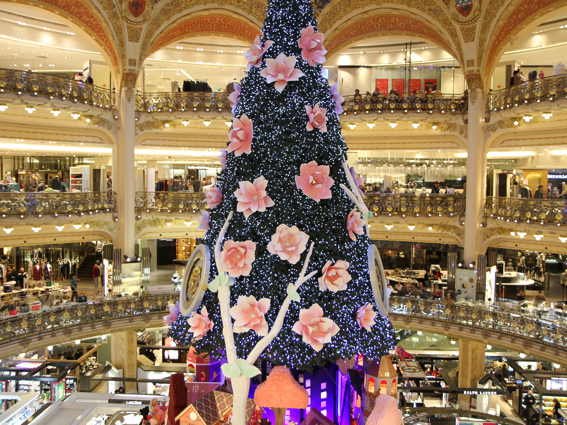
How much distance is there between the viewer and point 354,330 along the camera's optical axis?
15.8ft

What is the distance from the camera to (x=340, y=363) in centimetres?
540

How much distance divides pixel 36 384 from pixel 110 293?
147 inches

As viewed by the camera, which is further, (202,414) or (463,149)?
(463,149)

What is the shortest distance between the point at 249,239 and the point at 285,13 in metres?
2.64

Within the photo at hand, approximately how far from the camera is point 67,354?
512 inches

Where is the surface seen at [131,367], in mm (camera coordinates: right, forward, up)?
(-4808, 13958, -4897)

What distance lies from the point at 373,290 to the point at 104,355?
40.3 feet

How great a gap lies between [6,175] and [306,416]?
14429mm

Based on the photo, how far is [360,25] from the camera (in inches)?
622

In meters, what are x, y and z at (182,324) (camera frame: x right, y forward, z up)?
(-1.19, 5.22, -1.32)

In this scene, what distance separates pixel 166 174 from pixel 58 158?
4.24 meters

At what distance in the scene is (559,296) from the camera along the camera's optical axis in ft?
51.9

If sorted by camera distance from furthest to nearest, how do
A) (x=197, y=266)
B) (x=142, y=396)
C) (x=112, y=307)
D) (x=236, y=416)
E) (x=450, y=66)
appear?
1. (x=450, y=66)
2. (x=112, y=307)
3. (x=142, y=396)
4. (x=197, y=266)
5. (x=236, y=416)

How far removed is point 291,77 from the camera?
4.73 metres

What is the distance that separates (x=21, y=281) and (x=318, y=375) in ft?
45.1

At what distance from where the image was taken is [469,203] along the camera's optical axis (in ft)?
48.0

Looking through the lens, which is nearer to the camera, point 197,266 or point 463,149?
point 197,266

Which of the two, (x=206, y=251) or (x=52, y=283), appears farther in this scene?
(x=52, y=283)

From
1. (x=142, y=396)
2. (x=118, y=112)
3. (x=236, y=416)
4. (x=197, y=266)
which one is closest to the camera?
(x=236, y=416)

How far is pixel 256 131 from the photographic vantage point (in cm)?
500

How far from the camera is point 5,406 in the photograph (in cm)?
943

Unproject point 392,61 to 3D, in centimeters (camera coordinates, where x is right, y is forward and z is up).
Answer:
(448, 1817, 622)
